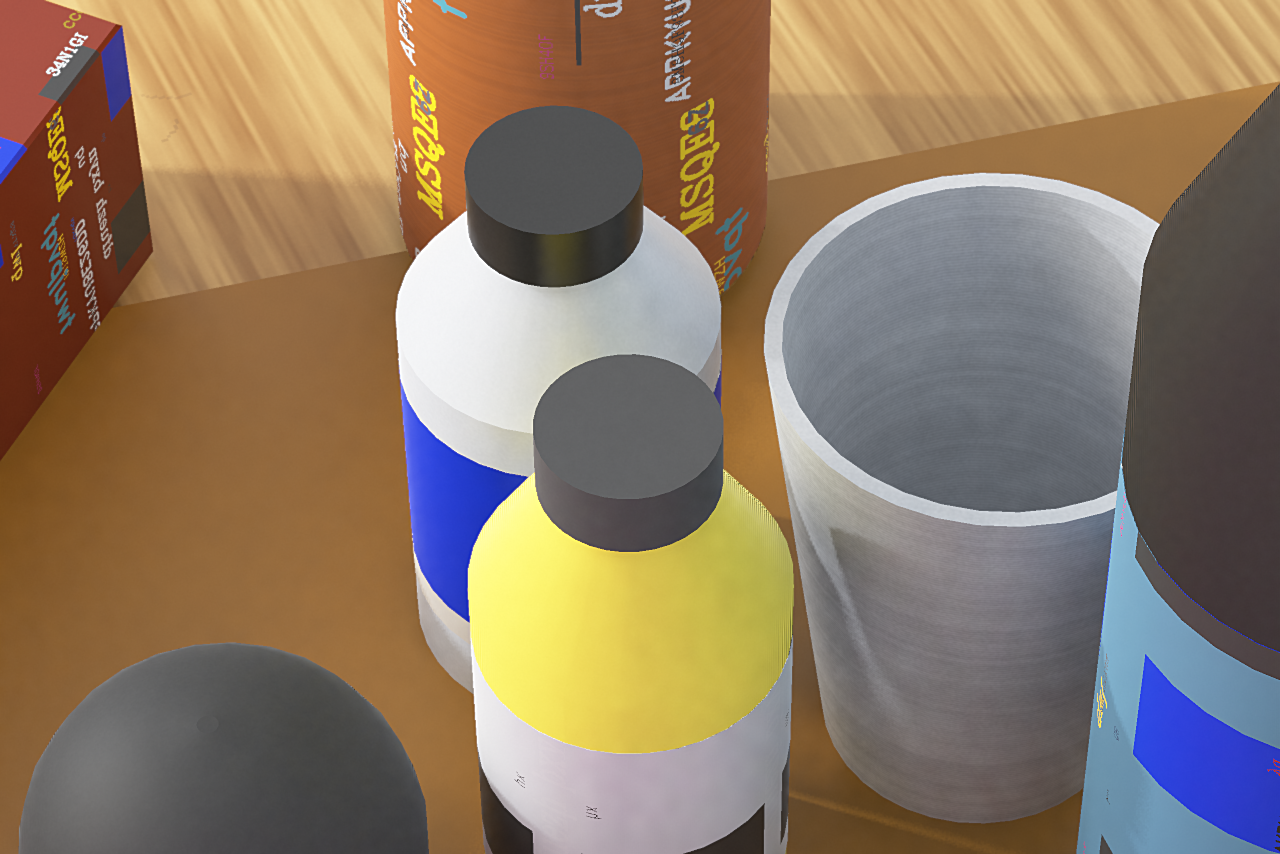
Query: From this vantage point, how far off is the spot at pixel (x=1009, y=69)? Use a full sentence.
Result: The spot at pixel (x=1009, y=69) has a depth from the camera of 91.8 centimetres.
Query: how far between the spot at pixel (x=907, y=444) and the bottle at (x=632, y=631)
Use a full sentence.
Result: The segment joining the spot at pixel (x=907, y=444) and the bottle at (x=632, y=631) has a length of 11.4 centimetres.
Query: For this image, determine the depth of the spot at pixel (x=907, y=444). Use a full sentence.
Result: From the viewpoint of this photo, the spot at pixel (x=907, y=444) is 79.7 centimetres away.
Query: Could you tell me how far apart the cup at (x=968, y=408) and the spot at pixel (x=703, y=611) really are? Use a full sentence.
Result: The cup at (x=968, y=408) and the spot at pixel (x=703, y=611) sit about 11.1 centimetres from each other.
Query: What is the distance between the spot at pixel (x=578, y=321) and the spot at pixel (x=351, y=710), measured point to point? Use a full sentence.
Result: The actual distance between the spot at pixel (x=578, y=321) and the spot at pixel (x=351, y=710) is close to 7.6 centimetres.
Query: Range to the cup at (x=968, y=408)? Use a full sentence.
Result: The camera is separated from the cup at (x=968, y=408) by 79.5 centimetres.
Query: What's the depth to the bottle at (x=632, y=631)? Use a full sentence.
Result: The distance from the camera to the bottle at (x=632, y=631) is 69.8 centimetres.
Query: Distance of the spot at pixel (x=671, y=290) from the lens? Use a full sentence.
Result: The range from the camera to the spot at pixel (x=671, y=290) is 75.4 centimetres.
